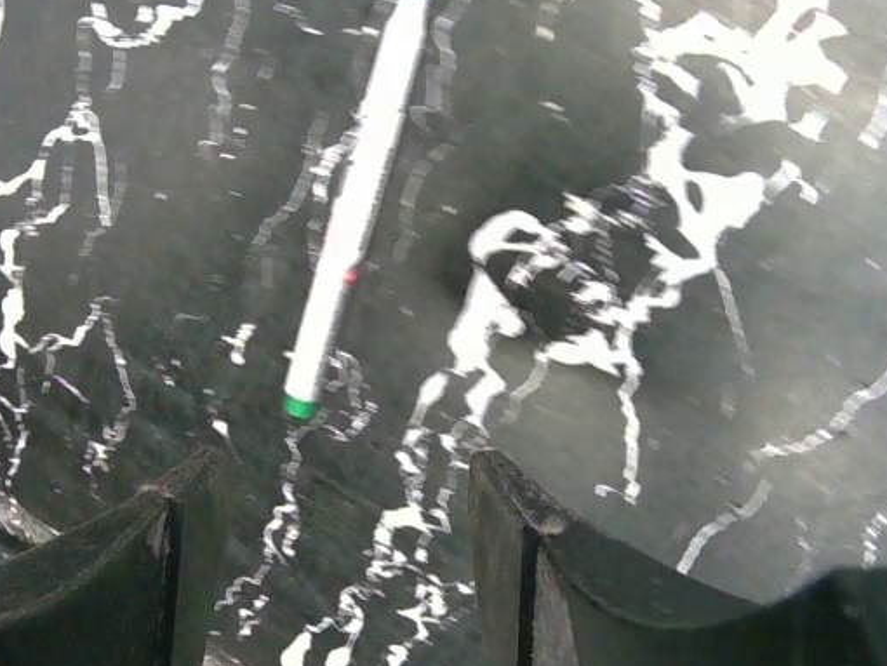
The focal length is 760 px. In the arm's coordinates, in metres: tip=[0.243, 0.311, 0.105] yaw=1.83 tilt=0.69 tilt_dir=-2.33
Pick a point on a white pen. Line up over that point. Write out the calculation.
White pen: pixel (402, 39)
Spot straight below the gripper: (470, 355)
Error right in the image ≈ -0.018 m
Error up in the image ≈ 0.088 m
Image right, in the arm's axes = (cos(yaw), sin(yaw)) = (cos(1.83), sin(1.83)) = (-0.256, 0.967)
Image up, in the arm's axes = (-sin(yaw), cos(yaw)) = (-0.967, -0.256)
Move = error right * image right + error up * image up = -0.018 * (-0.256, 0.967) + 0.088 * (-0.967, -0.256) = (-0.080, -0.040) m
New position = tip + move = (0.243, 0.311) + (-0.080, -0.040) = (0.163, 0.271) m
Length of the move = sqrt((-0.080)^2 + (-0.040)^2) = 0.089 m
Lined up before the move (within 0.02 m)? 0.089 >= 0.02, so no
